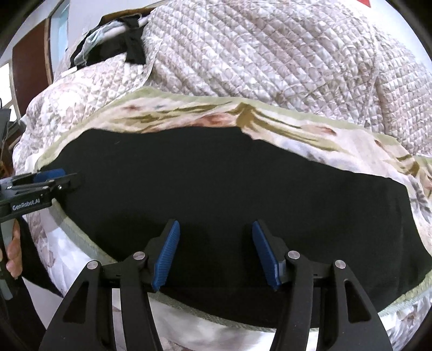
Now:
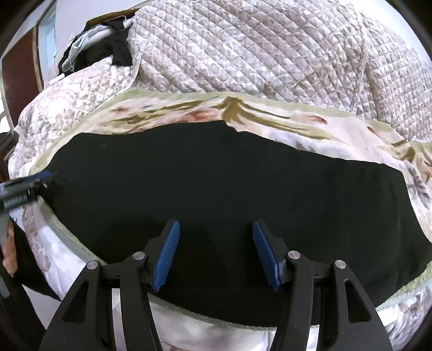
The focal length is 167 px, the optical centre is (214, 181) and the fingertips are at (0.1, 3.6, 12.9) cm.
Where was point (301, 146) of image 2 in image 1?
[312, 156]
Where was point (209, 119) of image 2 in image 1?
[224, 124]
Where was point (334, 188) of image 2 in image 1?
[343, 199]
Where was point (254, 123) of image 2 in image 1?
[267, 131]
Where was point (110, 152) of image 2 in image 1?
[121, 150]
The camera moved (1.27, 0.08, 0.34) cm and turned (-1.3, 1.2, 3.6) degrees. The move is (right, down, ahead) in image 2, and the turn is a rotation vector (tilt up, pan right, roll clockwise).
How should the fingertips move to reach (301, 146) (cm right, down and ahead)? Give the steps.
Match in image 1: (312, 156)
Lens distortion: too large to triangulate
Depth ≈ 22.1 cm
Right of the camera ≈ 13.0 cm
Down from the camera ≈ -5.2 cm
From the fingertips = (right, down, depth) − fingertips = (13.0, -5.2, 22.1) − (0.1, 3.6, 12.9) = (12.9, -8.8, 9.2) cm
Between the fingers? no
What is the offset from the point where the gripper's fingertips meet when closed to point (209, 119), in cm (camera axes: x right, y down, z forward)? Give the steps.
Match in image 1: (224, 124)
Lens distortion: small
With the camera's turn undone = (224, 124) rotated by (1.3, -1.2, -3.6) degrees = (217, 119)
Disparity in x = 217 − 209 = 8 px, too small to triangulate
Depth ≈ 27.4 cm
Right of the camera ≈ -1.0 cm
Down from the camera ≈ -10.7 cm
From the fingertips = (right, down, depth) − fingertips = (-1.0, -10.7, 27.4) − (0.1, 3.6, 12.9) = (-1.1, -14.3, 14.5) cm
Between the fingers? no
